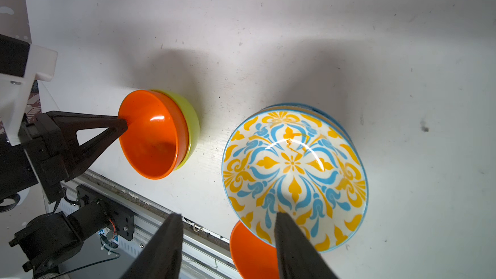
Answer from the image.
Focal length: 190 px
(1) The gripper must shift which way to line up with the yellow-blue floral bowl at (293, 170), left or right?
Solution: right
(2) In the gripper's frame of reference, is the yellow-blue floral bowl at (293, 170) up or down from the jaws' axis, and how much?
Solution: down 0.052 m
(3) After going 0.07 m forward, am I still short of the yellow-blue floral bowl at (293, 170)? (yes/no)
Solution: yes
